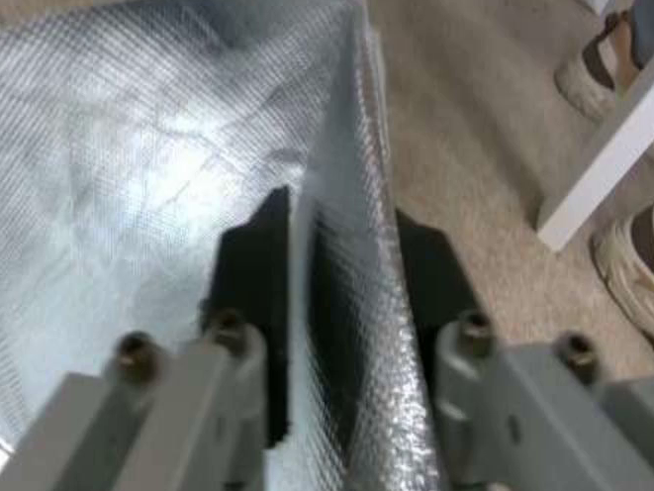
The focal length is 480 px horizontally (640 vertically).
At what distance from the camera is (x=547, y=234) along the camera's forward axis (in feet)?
1.940

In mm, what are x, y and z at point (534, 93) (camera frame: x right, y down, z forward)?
(328, -182, 785)

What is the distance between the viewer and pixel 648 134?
0.490m

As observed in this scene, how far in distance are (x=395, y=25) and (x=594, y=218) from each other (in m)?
0.344

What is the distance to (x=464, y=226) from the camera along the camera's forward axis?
56.5 centimetres

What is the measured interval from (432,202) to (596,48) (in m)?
0.422

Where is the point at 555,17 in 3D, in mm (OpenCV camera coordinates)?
(449, -340, 971)

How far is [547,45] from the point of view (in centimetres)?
89.6

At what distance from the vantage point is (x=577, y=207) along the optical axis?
560 mm

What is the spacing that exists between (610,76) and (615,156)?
0.324 meters

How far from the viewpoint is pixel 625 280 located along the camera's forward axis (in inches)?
22.47

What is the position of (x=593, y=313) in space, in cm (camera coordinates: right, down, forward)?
(29.1, 5.5, 56.0)

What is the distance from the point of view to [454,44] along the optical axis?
2.558 ft

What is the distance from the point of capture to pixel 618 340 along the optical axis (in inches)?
21.75

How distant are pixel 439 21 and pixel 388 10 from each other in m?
0.097

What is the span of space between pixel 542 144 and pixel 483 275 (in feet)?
0.880

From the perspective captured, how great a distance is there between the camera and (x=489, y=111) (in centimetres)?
71.1
